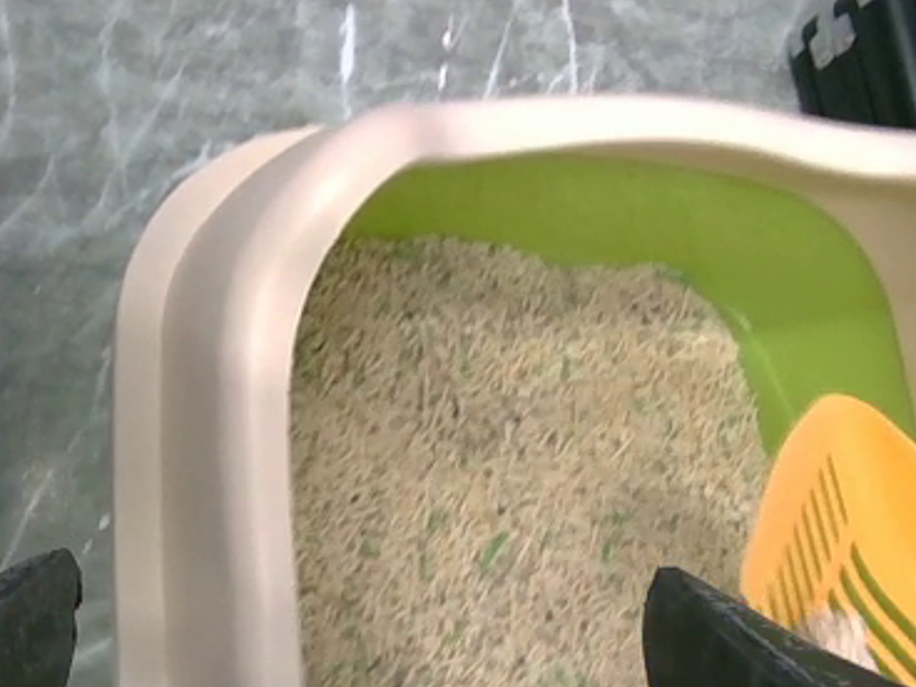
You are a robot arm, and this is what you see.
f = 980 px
how much further does the gripper need to advance to be level with the yellow scoop
(A) 0.14m (B) 0.59m (C) 0.29m (D) 0.07m
D
what's the forward distance to the litter box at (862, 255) from the fingertips along the tool axis
(A) 0.18m (B) 0.12m (C) 0.29m (D) 0.07m
A
Measure the sideways offset of the litter box from the jaws.
(A) right 0.16m (B) left 0.16m
A
Sideways, where's the yellow scoop compared to the fingertips?
(A) right 0.13m (B) left 0.13m
A
